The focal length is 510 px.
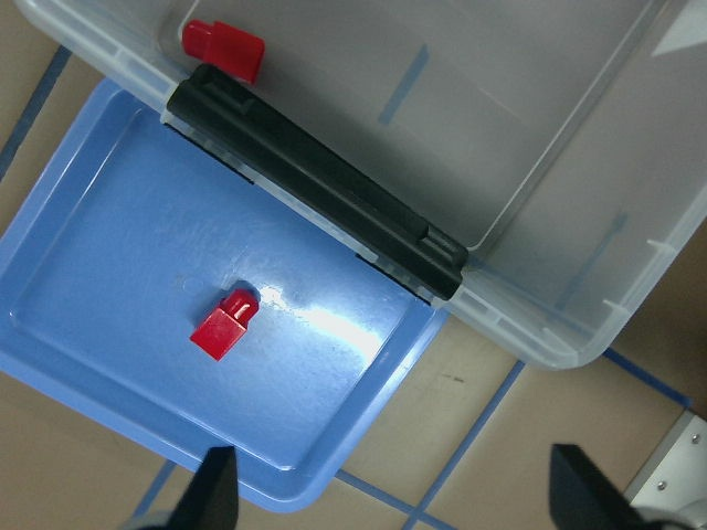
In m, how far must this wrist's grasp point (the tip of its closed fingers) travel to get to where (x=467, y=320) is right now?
0.157

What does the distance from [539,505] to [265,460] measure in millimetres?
286

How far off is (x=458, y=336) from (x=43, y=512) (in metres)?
0.412

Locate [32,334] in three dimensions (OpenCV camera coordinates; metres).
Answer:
(-0.273, 0.058, 0.427)

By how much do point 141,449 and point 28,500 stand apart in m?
0.111

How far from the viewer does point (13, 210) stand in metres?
0.411

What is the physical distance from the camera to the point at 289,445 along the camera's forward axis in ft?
1.566

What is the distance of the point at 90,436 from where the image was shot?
1.485 feet

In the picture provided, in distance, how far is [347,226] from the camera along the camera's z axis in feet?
0.898

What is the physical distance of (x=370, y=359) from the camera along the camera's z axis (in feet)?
1.552

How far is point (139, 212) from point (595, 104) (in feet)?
1.338

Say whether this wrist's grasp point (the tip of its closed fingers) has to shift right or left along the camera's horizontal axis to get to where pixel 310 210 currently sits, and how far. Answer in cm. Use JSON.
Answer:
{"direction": "left", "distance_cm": 3.7}

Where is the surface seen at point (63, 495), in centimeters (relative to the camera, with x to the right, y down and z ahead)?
(-26.6, 20.9, 45.9)

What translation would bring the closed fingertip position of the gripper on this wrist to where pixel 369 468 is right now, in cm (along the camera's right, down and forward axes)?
(-0.1, 13.9, 33.3)

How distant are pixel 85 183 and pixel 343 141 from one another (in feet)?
0.690

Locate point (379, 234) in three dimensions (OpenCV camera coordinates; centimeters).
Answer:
(1.2, -1.6, 27.6)

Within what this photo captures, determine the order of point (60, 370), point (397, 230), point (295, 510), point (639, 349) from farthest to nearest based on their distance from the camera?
point (639, 349) > point (295, 510) > point (60, 370) > point (397, 230)

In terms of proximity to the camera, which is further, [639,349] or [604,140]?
[639,349]

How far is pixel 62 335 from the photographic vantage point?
1.415 feet

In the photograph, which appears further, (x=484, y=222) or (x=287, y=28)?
(x=484, y=222)

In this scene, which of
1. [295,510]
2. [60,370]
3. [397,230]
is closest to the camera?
[397,230]

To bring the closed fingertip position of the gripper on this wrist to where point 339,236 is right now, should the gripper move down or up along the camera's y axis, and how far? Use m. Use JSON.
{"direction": "up", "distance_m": 0.074}

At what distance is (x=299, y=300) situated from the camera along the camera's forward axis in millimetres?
454

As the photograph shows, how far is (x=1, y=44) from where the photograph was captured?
388 mm

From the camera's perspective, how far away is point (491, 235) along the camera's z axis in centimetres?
46.4

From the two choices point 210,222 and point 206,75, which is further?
point 210,222

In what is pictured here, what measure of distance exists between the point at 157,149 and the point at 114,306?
137 mm
